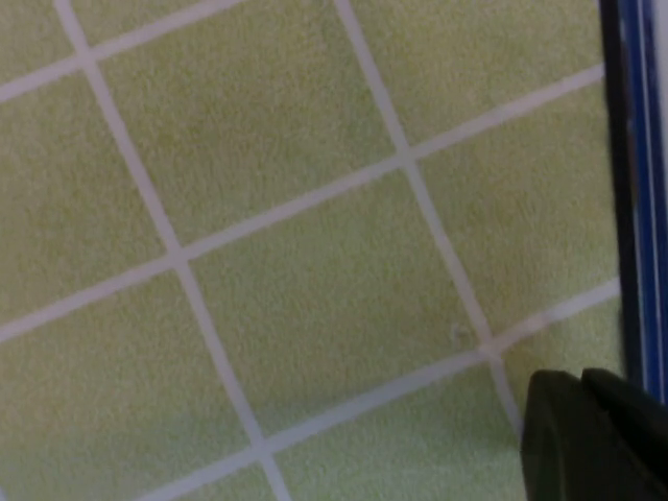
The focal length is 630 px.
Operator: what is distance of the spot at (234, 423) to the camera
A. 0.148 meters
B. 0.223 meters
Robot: A. 0.148 meters
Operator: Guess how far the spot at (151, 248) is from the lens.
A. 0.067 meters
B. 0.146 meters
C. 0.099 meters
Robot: B. 0.146 meters
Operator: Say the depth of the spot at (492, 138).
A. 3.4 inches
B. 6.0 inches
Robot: B. 6.0 inches
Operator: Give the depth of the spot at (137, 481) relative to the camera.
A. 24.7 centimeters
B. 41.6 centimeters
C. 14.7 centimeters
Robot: C. 14.7 centimeters
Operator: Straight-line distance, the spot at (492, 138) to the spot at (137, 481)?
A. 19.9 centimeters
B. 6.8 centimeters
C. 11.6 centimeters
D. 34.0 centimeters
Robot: C. 11.6 centimeters
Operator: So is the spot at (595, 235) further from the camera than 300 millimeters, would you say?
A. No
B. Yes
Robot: A. No
